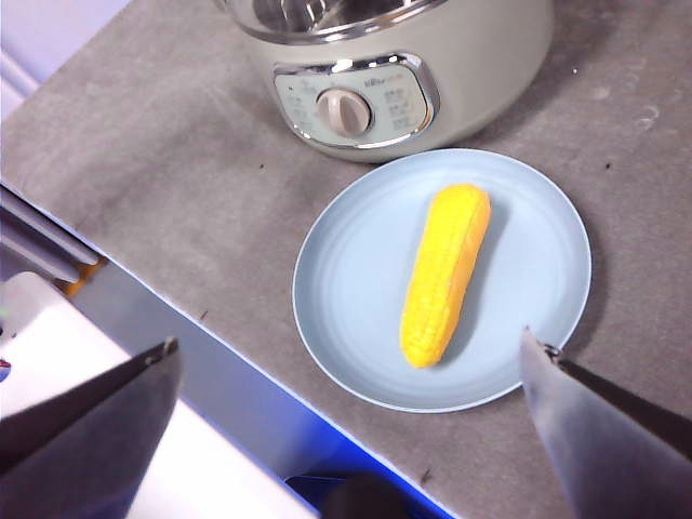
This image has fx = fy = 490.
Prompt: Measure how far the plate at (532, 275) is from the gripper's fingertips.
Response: about 225mm

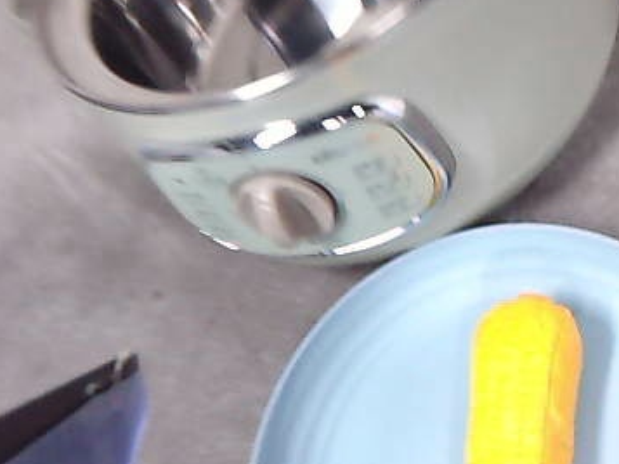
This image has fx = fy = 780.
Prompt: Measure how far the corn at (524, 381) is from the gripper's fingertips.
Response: about 152mm

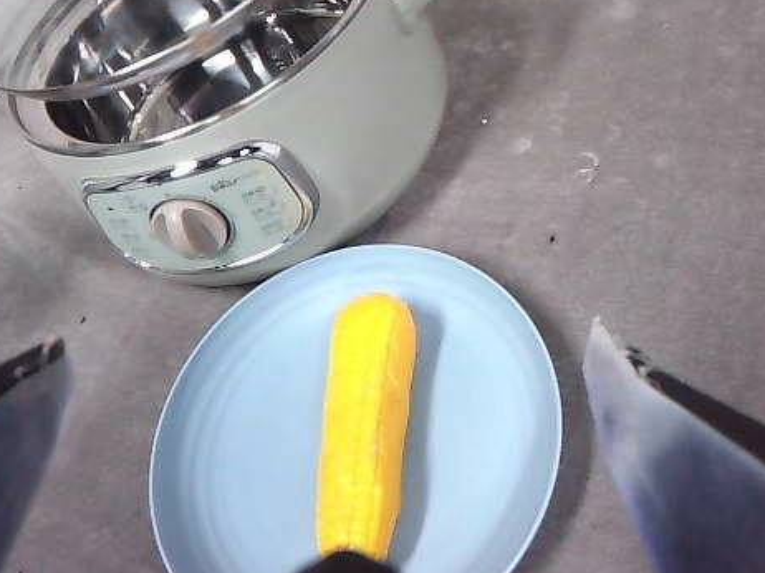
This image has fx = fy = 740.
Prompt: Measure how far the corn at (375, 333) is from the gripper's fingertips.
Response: about 226mm

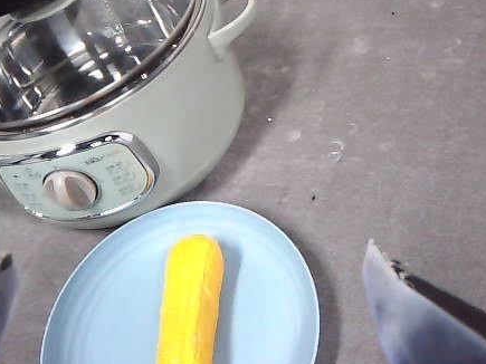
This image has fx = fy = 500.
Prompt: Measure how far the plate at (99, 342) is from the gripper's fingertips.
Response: about 276mm

